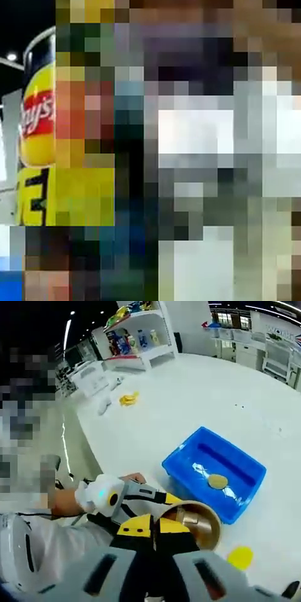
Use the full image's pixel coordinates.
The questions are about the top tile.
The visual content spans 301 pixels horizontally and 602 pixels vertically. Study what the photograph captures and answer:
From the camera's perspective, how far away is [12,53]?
298.7 cm

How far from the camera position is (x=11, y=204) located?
2771 mm

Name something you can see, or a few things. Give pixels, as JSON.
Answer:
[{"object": "yellow chip can", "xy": [39, 112]}]

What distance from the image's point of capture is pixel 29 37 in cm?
278.6

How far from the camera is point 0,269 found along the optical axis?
0.687ft
